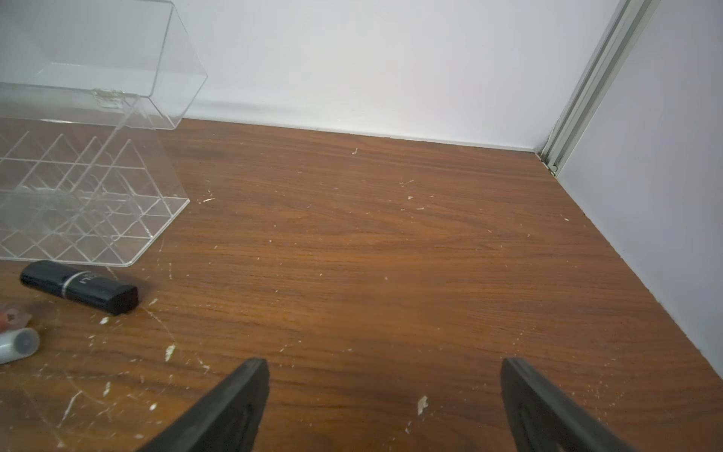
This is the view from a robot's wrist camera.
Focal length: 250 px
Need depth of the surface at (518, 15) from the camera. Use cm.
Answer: About 34.2 cm from the camera.
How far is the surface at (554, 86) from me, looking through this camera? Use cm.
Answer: Somewhere near 38.6 cm.
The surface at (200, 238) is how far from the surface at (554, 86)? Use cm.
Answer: 51.4 cm or so.
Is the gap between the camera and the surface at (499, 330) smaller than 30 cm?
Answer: Yep
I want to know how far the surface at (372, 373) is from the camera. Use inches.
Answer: It's about 6.8 in away.
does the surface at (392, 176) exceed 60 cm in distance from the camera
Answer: Nope
